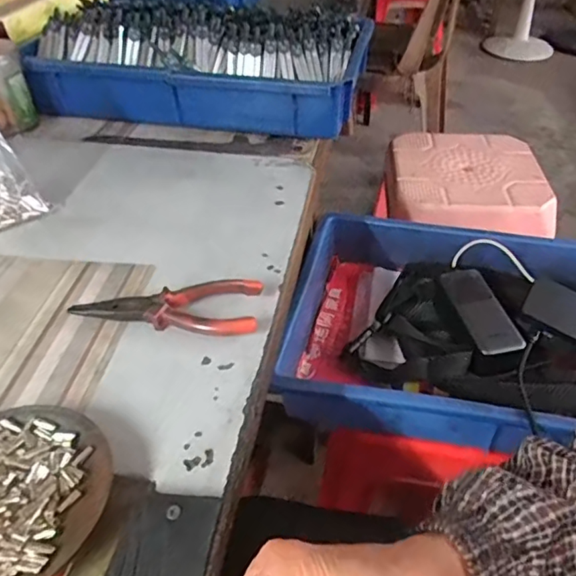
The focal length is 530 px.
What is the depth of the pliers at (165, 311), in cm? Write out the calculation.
Edge pixels: (83, 316), (253, 316)
True size parallel to the image plane ≈ 13.4 cm
Size in pixels = 253 - 83 = 170 px
Distance from the camera = focal length × true size / size in pixels = 530 × 13.4 / 170 = 41.8 cm
